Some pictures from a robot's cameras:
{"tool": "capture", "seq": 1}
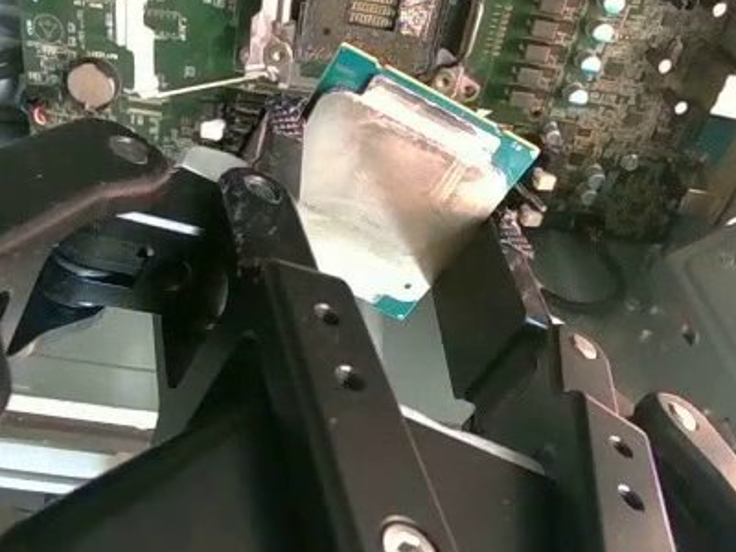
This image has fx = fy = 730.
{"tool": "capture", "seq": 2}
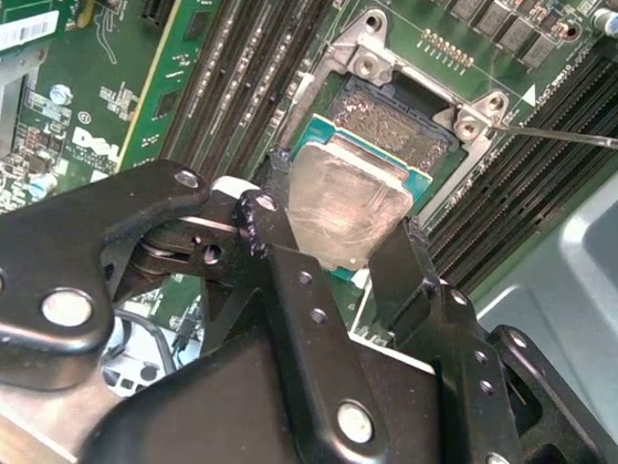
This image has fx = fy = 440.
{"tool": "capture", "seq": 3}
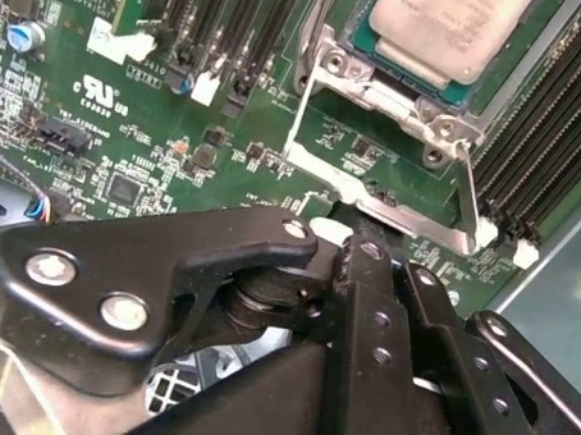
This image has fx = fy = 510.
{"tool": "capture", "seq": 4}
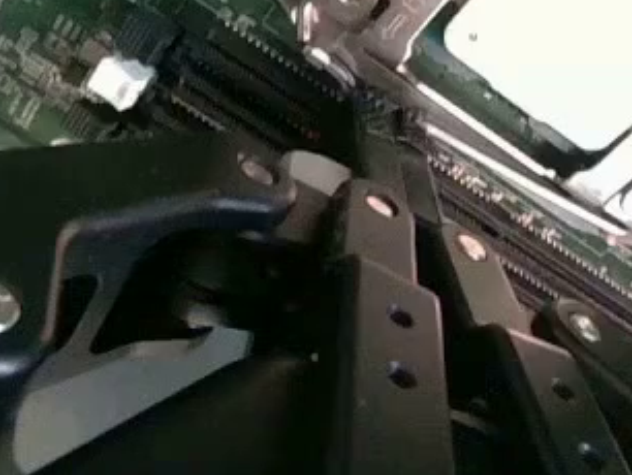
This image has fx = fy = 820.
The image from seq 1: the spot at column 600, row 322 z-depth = 12 inches
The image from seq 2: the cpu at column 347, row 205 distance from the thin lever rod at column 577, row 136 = 3 inches
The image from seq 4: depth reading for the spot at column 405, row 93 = 6 inches
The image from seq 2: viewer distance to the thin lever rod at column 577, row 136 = 5 inches
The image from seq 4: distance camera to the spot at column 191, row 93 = 6 inches
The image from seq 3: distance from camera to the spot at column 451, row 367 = 3 inches
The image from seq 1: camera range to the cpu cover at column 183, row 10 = 11 inches
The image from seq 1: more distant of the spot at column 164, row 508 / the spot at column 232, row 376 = the spot at column 232, row 376
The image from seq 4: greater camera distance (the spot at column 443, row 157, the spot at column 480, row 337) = the spot at column 443, row 157
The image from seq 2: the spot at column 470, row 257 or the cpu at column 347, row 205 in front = the cpu at column 347, row 205
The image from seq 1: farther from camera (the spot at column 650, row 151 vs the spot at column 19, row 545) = the spot at column 650, row 151
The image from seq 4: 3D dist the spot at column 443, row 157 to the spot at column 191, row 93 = 2 inches
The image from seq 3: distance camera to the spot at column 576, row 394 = 4 inches
